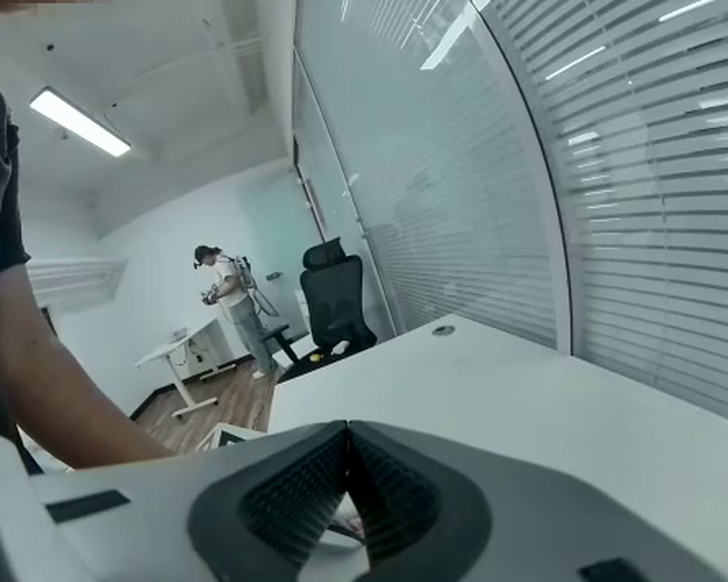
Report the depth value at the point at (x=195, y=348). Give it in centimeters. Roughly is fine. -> 290 centimeters
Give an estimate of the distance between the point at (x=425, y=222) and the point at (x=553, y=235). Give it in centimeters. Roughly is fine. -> 44 centimeters
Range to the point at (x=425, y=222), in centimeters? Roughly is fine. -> 76 centimeters
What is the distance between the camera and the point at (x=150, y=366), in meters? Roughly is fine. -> 2.71 meters
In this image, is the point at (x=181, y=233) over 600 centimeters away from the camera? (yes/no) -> no
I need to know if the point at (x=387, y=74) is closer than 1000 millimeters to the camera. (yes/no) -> yes
